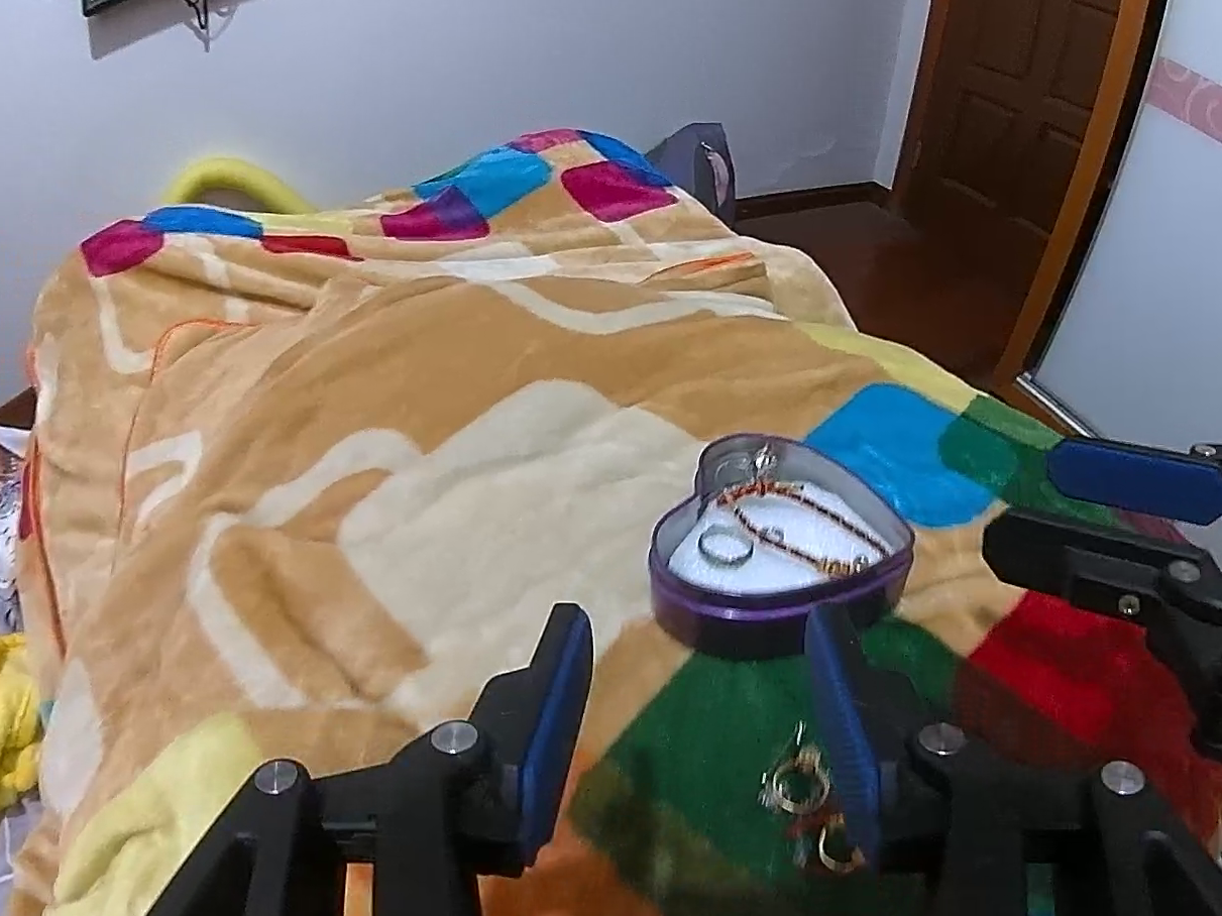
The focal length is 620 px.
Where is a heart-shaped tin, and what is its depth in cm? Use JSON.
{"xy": [751, 611], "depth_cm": 21.0}
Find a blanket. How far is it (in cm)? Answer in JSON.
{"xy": [317, 460], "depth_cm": 27.1}
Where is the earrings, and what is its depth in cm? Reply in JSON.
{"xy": [806, 808], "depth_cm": 18.0}
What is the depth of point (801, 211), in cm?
200.6
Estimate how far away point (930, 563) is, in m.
0.259
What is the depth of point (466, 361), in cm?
31.8
